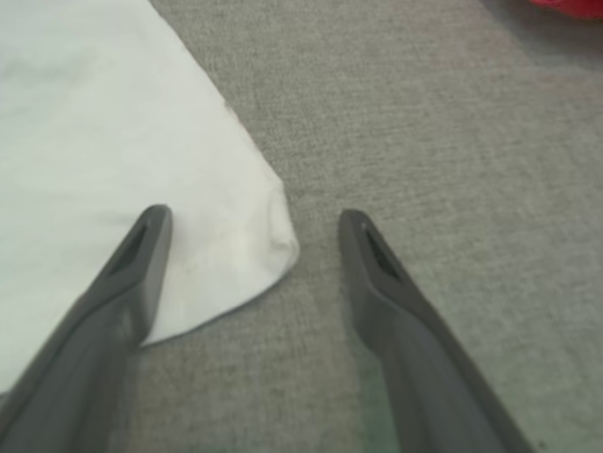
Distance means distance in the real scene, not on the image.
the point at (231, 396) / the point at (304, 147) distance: 0.06 m
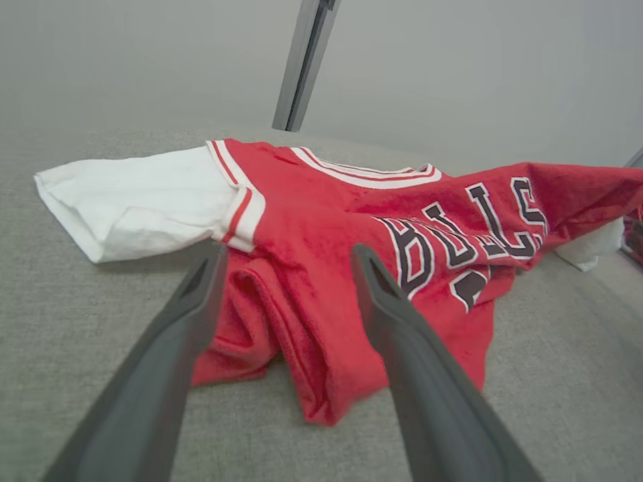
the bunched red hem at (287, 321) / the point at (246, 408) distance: 0.04 m
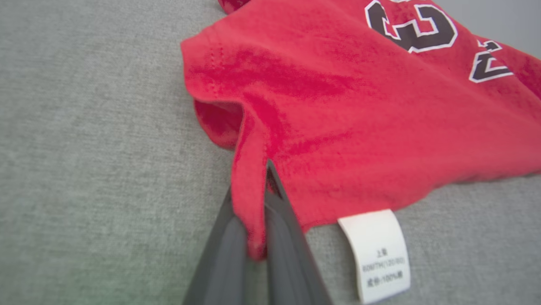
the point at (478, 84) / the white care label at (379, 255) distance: 0.17 m
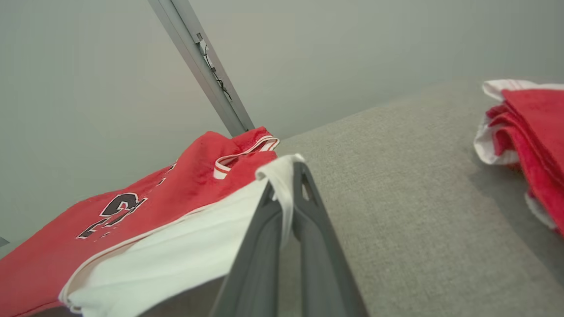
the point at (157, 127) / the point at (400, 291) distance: 0.61 m
